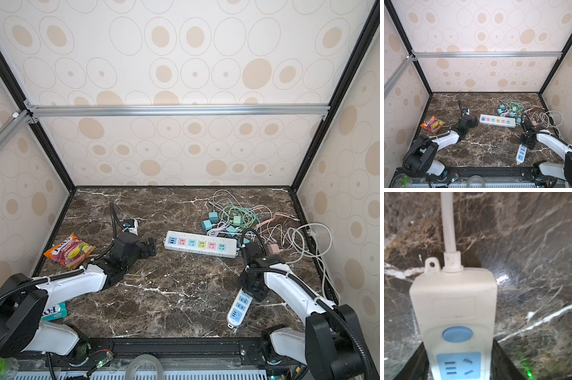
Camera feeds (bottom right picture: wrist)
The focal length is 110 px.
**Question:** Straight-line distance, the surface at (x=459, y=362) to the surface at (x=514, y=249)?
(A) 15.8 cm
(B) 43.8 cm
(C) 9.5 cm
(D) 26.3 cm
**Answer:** (C) 9.5 cm

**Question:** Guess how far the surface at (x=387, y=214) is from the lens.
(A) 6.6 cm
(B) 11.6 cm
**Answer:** (A) 6.6 cm

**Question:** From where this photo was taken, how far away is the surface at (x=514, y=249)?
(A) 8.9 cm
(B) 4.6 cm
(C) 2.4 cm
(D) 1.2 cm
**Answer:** (A) 8.9 cm

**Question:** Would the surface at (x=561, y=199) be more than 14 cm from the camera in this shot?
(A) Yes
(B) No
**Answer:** (B) No

